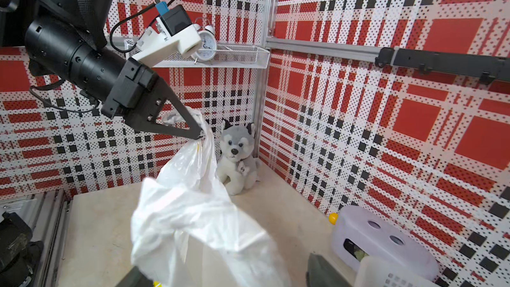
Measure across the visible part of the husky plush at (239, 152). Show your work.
Physical size: about 22.1 cm
Edge pixels: (235, 194), (242, 126)
Apparent size = sqrt((242 - 235)^2 + (194 - 126)^2) = 68 px
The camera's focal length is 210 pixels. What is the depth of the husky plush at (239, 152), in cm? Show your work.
Depth = focal length * physical size / apparent size = 210 * 22.1 / 68 = 68.2 cm
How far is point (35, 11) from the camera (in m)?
0.232
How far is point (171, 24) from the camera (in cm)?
26.3
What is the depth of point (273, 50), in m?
0.804
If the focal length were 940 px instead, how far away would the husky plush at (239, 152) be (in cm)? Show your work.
Depth = focal length * physical size / apparent size = 940 * 22.1 / 68 = 305.5 cm
